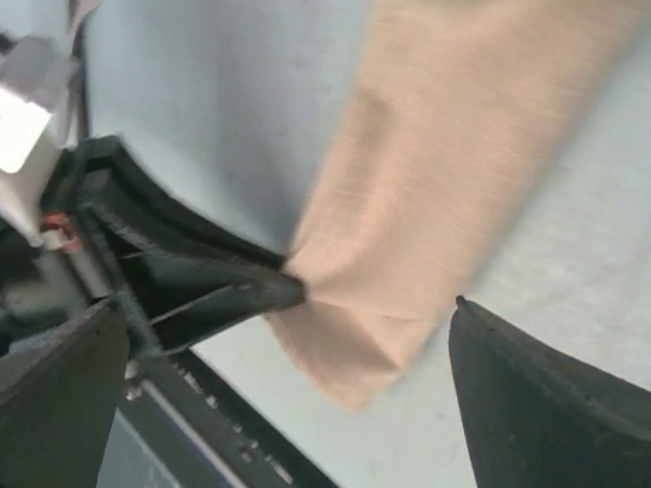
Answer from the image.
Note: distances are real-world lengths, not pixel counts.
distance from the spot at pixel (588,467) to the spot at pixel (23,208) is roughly 8.8 inches
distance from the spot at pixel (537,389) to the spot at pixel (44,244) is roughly 8.6 inches
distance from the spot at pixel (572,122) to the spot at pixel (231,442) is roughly 12.8 inches
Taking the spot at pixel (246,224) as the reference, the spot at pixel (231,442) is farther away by 3.1 inches.
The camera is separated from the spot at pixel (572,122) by 8.3 inches.
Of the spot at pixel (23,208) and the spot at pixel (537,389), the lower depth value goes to the spot at pixel (537,389).
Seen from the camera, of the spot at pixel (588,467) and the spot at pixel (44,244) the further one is the spot at pixel (44,244).
